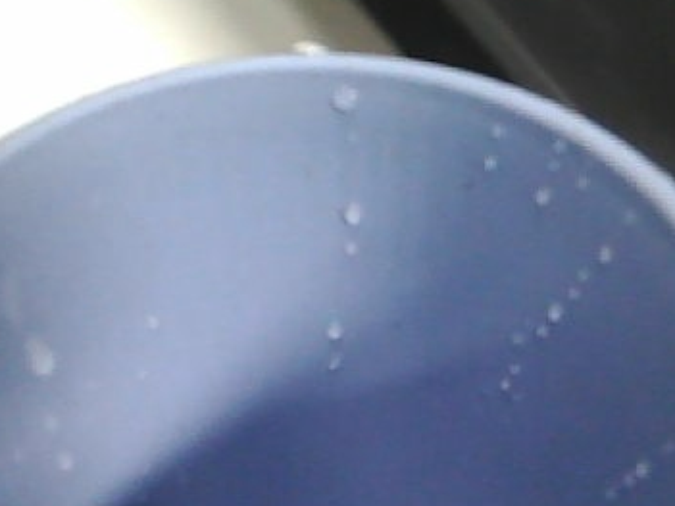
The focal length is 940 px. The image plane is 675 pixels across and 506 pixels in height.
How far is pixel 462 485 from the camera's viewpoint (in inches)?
4.02

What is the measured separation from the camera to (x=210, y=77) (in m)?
0.10

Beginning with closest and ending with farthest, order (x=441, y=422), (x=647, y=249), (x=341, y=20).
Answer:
1. (x=647, y=249)
2. (x=441, y=422)
3. (x=341, y=20)

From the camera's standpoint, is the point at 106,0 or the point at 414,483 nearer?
the point at 414,483

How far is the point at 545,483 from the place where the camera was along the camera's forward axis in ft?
0.35

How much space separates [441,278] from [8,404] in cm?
4.8

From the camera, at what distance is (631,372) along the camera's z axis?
3.62 inches

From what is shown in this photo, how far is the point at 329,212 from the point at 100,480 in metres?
0.04

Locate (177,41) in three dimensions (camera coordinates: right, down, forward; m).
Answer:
(-0.059, -0.078, 0.345)

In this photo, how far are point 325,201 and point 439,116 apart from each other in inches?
0.61

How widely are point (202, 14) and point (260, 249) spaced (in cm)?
25.3

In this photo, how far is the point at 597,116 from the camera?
0.27 meters

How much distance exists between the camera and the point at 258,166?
0.10 meters

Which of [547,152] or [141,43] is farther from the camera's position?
[141,43]

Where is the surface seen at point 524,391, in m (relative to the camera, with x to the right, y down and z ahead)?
(0.021, 0.015, 0.105)

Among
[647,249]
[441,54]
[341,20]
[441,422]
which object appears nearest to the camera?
[647,249]

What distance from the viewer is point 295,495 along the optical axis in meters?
0.13

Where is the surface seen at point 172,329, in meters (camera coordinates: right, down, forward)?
(-0.019, 0.009, 0.107)

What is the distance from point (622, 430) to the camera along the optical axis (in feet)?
0.31

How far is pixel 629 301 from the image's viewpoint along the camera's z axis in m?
0.09

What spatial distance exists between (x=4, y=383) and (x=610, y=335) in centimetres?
6.0

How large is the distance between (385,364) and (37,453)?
42mm

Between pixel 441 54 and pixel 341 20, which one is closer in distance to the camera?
pixel 441 54
